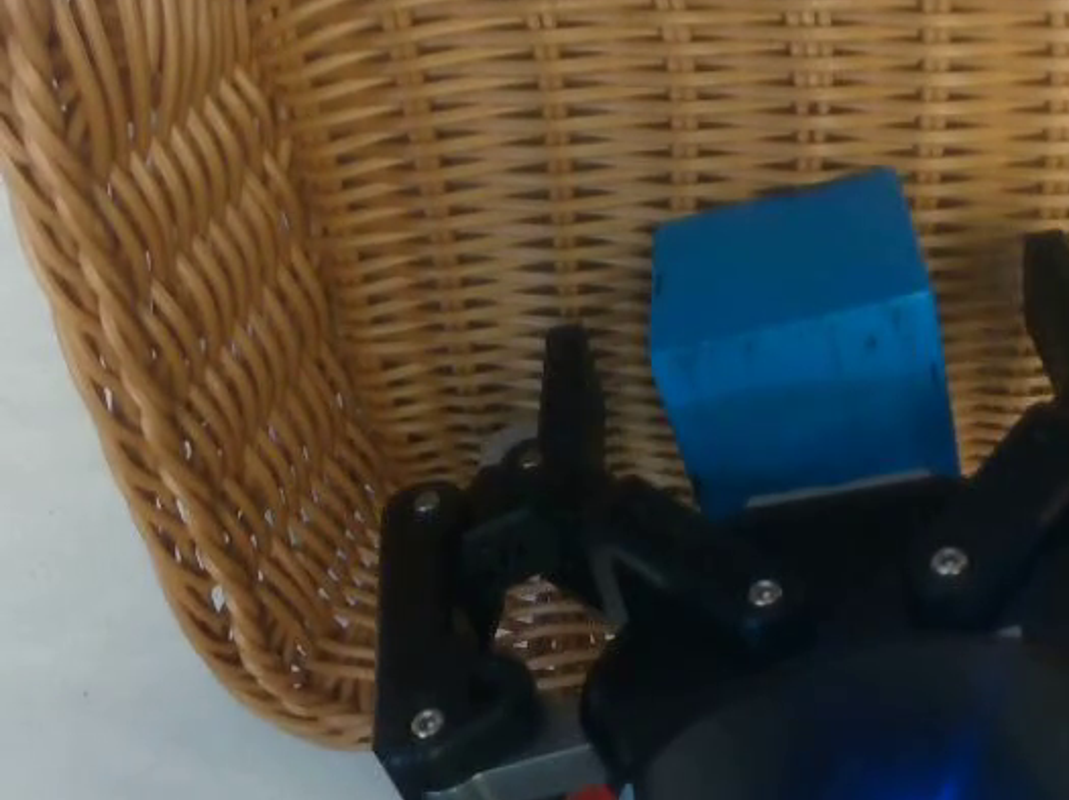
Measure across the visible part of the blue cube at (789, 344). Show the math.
Real size: about 5.0 cm
Endpoints: (651, 369), (938, 318)
Apparent size = sqrt((938 - 651)^2 + (369 - 318)^2) = 291 px
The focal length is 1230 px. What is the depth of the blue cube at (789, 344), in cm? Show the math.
Depth = focal length * real size / apparent size = 1230 * 5.0 / 291 = 21.1 cm
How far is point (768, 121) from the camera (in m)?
0.241
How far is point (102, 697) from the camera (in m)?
0.372
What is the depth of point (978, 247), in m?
0.257
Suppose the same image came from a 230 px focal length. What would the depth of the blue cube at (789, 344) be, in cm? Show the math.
Depth = focal length * real size / apparent size = 230 * 5.0 / 291 = 4.0 cm
